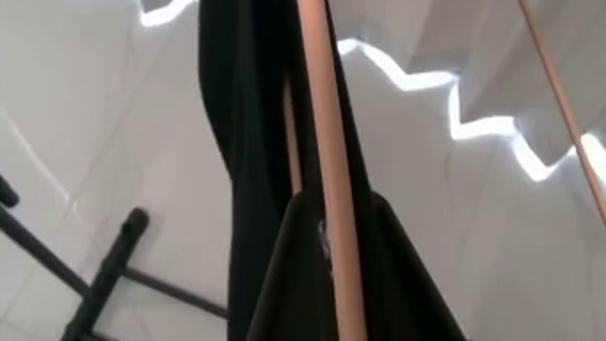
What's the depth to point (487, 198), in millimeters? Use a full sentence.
Looking through the camera, point (487, 198) is about 1236 millimeters away.

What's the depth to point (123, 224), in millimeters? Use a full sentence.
Looking through the camera, point (123, 224) is about 1152 millimeters away.

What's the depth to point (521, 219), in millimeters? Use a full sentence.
Looking through the camera, point (521, 219) is about 1216 millimeters away.

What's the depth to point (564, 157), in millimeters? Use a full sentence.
Looking through the camera, point (564, 157) is about 1259 millimeters away.

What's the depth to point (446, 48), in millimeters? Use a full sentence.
Looking through the camera, point (446, 48) is about 1224 millimeters away.

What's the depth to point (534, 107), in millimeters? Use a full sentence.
Looking through the camera, point (534, 107) is about 1209 millimeters away.

